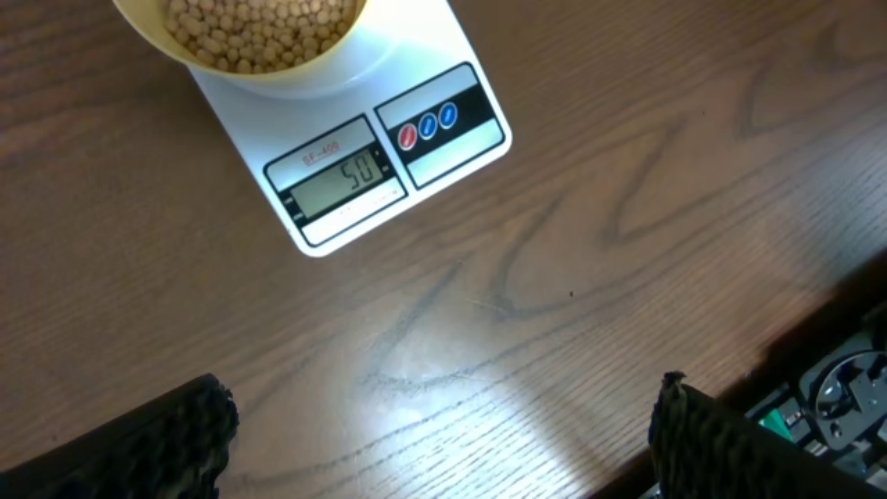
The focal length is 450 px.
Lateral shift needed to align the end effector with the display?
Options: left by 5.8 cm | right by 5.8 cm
left by 5.8 cm
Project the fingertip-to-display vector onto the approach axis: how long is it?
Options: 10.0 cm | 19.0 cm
19.0 cm
